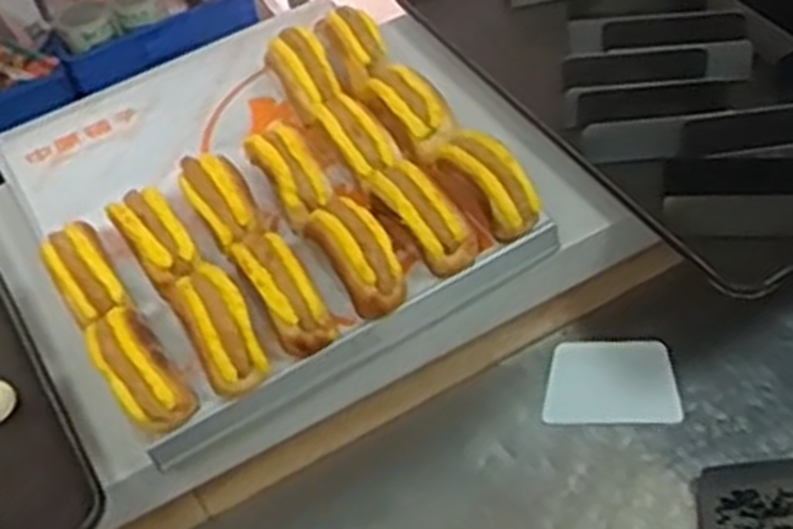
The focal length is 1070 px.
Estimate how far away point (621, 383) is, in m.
1.038
